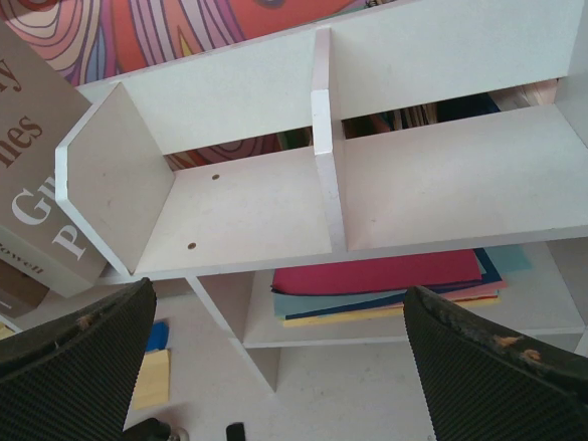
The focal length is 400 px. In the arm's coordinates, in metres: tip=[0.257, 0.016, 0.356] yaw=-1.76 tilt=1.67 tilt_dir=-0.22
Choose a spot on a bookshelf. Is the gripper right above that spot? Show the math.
Bookshelf: at (507, 178)
Going straight down, the gripper lands at: (332, 407)
Gap right in the image ≈ 0.148 m
Gap up in the image ≈ 0.157 m
Image right, in the arm's axes = (cos(yaw), sin(yaw)) = (cos(-1.76), sin(-1.76)) = (-0.188, -0.982)
Image up, in the arm's axes = (-sin(yaw), cos(yaw)) = (0.982, -0.188)
Move = gap right × image right + gap up × image up = 0.148 × (-0.188, -0.982) + 0.157 × (0.982, -0.188) = (0.126, -0.175) m
Target = tip + move = (0.257, 0.016) + (0.126, -0.175) = (0.383, -0.159) m
Length of the move = √(0.126² + (-0.175)²) = 0.216 m
Lined up (within 0.02 m)? 0.216 ≥ 0.02, so no
